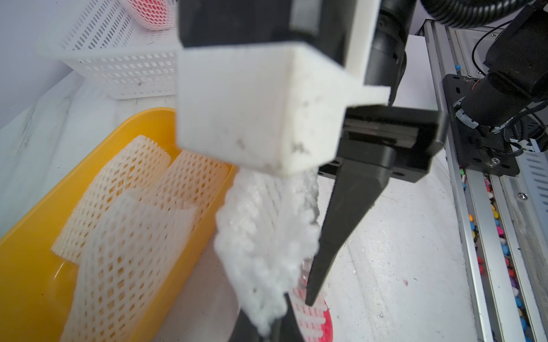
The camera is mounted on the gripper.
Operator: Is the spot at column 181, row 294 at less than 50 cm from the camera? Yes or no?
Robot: yes
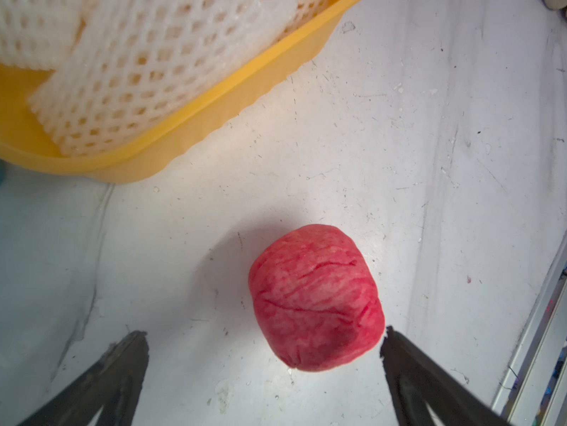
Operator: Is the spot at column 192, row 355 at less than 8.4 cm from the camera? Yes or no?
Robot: no
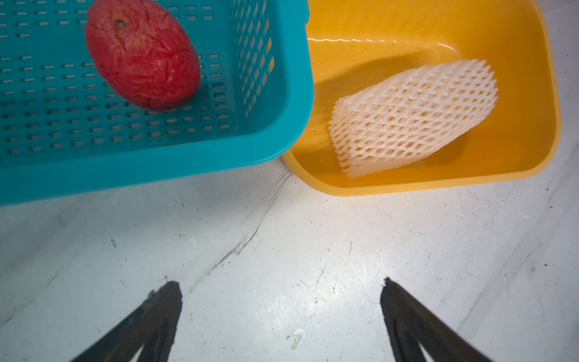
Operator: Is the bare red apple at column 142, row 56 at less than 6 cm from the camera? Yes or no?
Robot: no
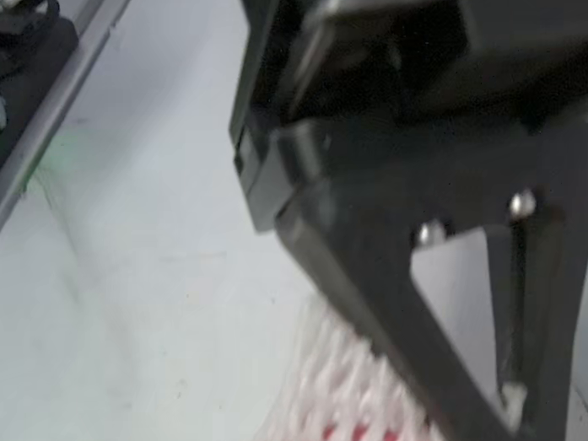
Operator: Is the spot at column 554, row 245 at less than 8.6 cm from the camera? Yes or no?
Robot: no
